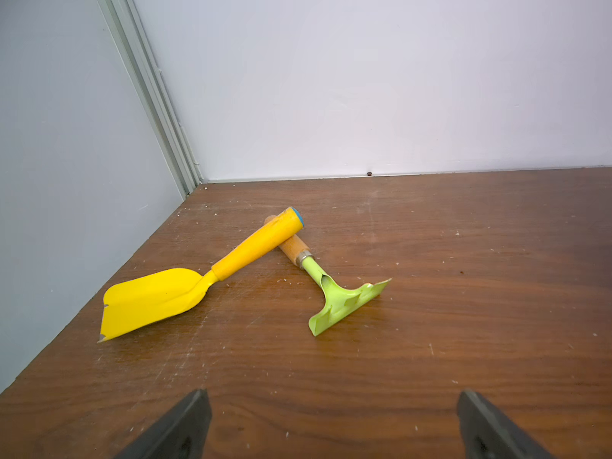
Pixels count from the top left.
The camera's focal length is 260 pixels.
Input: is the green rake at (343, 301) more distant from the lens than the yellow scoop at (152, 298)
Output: No.
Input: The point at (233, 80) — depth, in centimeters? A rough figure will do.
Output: 47 cm.
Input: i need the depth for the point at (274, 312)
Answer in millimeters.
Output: 249 mm.
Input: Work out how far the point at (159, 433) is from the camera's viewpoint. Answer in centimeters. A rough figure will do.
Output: 7 cm.
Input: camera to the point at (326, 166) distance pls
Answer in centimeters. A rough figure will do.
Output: 52 cm.
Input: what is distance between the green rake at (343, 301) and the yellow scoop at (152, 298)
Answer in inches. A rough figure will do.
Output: 8 in.
